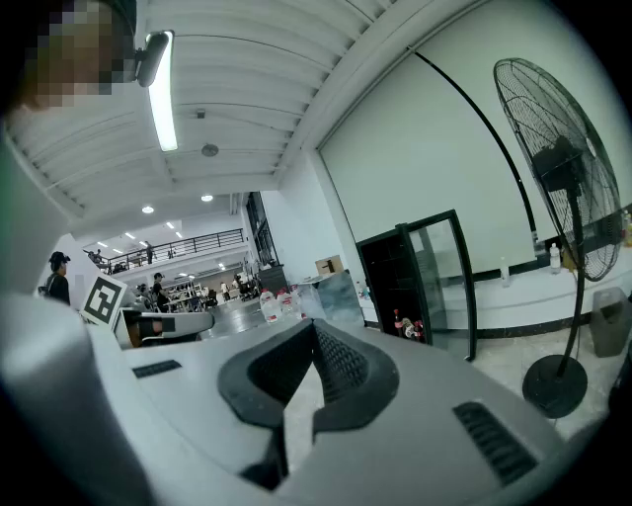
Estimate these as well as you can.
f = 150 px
**Question:** What's the distance to point (365, 209) from the camera position?
Options: 1.66 m | 0.78 m
**Answer:** 1.66 m

**Question:** Next, the distance between point (304, 161) and point (365, 209).
Options: 0.37 m | 0.21 m | 0.67 m | 1.20 m
**Answer:** 1.20 m

**Question:** Is the distance from the camera to point (386, 129) smaller than the distance from the camera to point (304, 161)?
Options: Yes | No
**Answer:** Yes

**Question:** depth from camera for point (364, 217)
Options: 1.70 m | 2.97 m | 0.55 m | 0.97 m
**Answer:** 1.70 m

**Question:** Is point (249, 188) or is point (411, 131) the farther one from the camera?
Options: point (411, 131) | point (249, 188)
**Answer:** point (249, 188)

